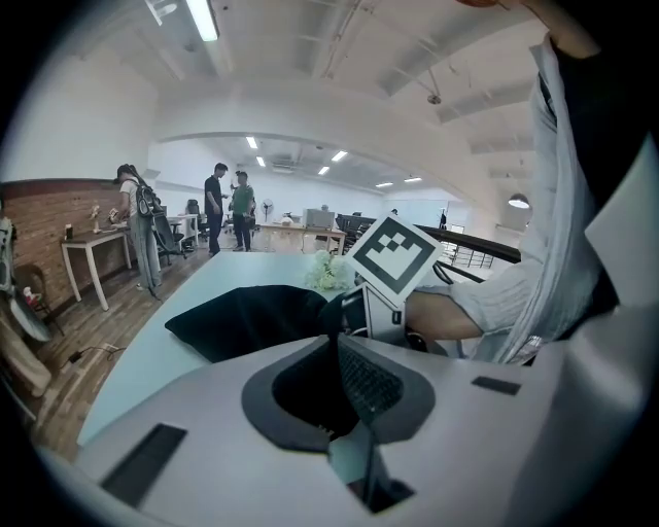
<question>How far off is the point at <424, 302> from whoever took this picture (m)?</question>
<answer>0.13 m</answer>
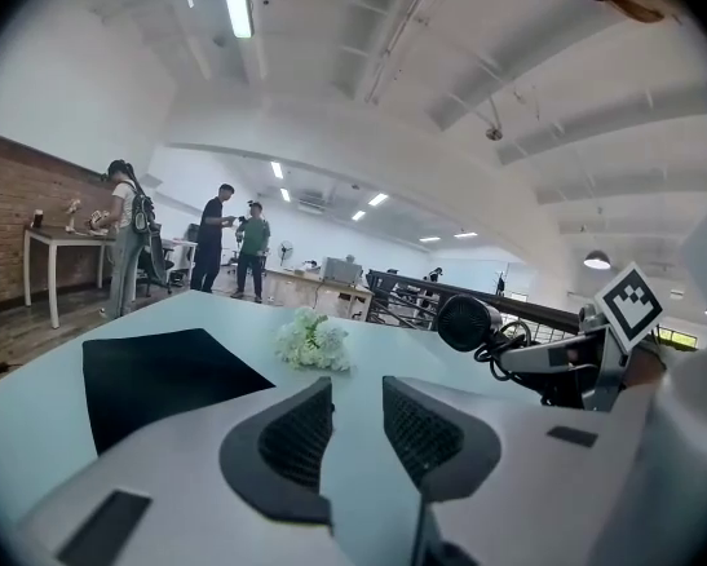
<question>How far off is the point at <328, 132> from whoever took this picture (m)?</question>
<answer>2.22 m</answer>
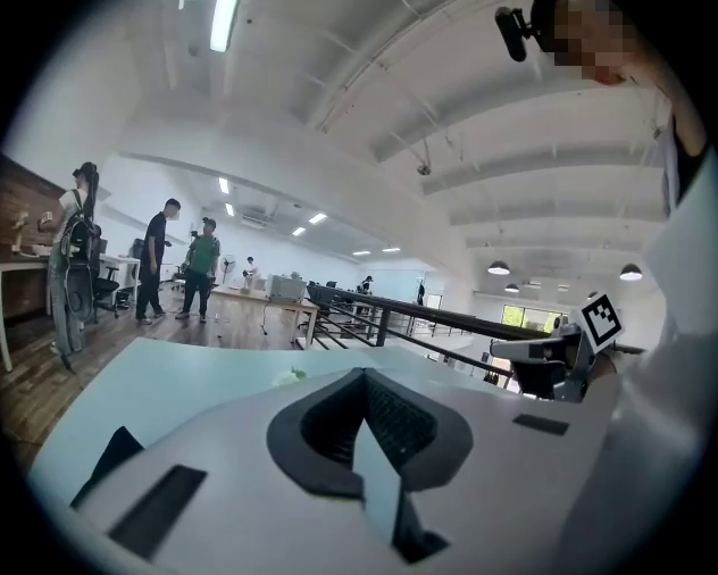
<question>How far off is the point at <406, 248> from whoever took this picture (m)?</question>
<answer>3.70 m</answer>
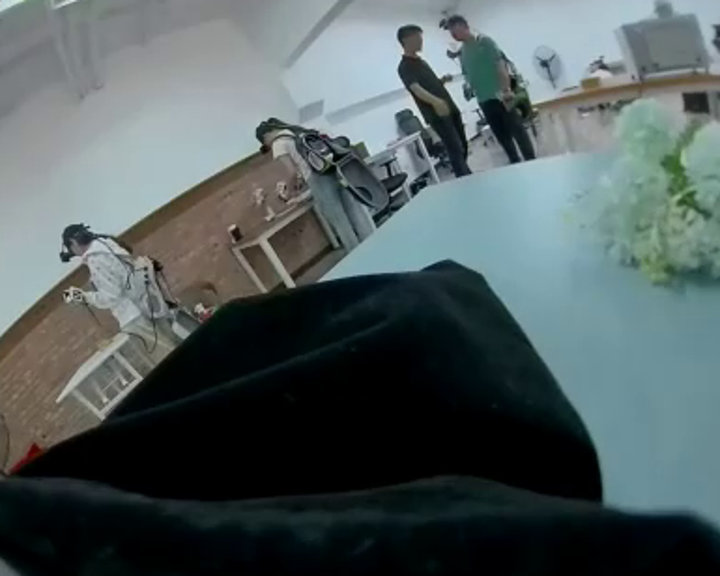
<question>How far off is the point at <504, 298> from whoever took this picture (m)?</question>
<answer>0.23 m</answer>
